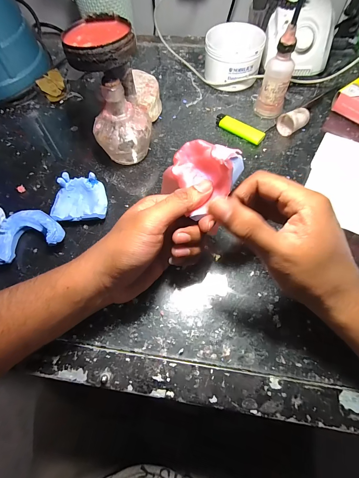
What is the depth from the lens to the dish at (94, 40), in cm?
26.1
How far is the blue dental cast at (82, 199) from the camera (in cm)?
31.1
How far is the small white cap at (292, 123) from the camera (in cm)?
36.4
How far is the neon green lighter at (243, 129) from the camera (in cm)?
37.3
